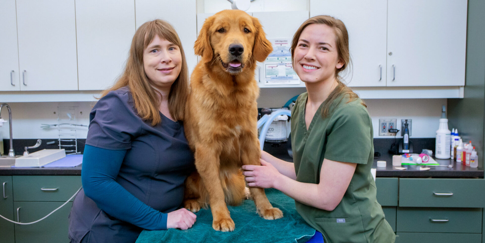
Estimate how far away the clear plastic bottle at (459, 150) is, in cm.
246.7
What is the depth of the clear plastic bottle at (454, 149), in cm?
255.5
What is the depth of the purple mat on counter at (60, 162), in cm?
256.2
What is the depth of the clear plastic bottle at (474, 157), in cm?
229.2
